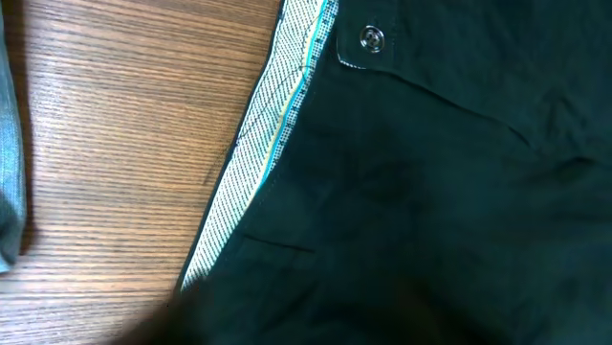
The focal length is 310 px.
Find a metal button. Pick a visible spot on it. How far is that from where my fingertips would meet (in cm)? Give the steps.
Where the fingertips would meet: pixel (303, 283), depth ~ 9.5 cm
Metal button: pixel (372, 38), depth ~ 17.1 cm
Ahead = object depth - fingertip depth = 17.1 - 9.5 = 7.6 cm
Right of the fingertips ~ 3.7 cm
Down from the fingertips ~ -10.8 cm
Distance = sqrt(ahead**2 + right**2 + down**2) = sqrt(7.6**2 + 3.7**2 + (-10.8)**2) = 13.7 cm
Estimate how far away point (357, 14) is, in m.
0.168
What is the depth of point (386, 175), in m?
0.188
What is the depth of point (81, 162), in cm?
14.0
